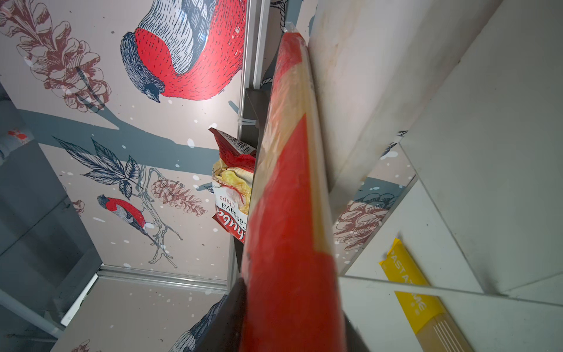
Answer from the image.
the red-ended pack seen at (x=289, y=243) sideways distance from gripper - 0.004m to the right
Wrist-cam up/down from the gripper's centerline toward the red-ended pack seen at (x=289, y=243) - up
